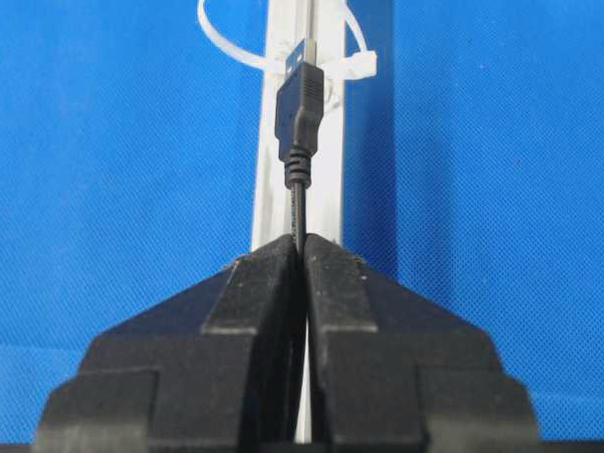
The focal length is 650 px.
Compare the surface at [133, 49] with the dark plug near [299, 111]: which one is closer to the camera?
dark plug near [299, 111]
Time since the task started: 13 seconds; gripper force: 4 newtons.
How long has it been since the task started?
It has been 13 seconds since the task started.
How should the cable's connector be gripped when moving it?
Hold it gently by its plug housing rather than pulling on the thin cord.
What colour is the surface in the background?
Bright blue
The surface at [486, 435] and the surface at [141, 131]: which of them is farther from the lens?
surface at [141, 131]
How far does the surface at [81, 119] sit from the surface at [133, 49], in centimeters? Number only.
3.8
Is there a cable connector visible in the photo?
Yes, a cable connector is visible in the upper middle of the photo.
